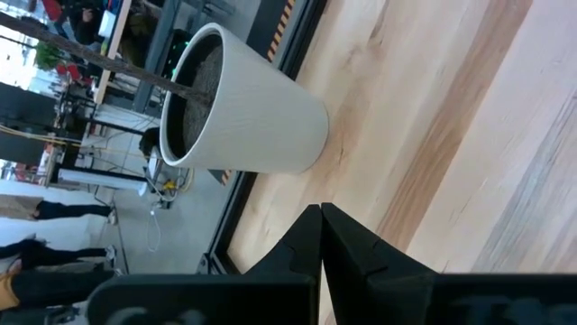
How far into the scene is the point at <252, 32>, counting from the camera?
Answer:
roughly 228.3 centimetres
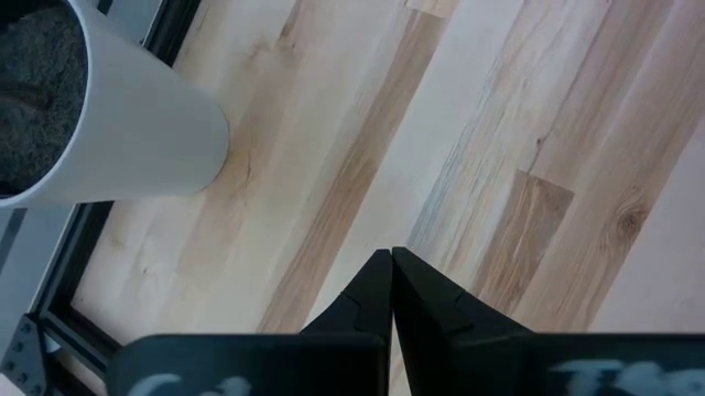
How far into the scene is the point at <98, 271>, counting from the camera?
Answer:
roughly 34.1 centimetres
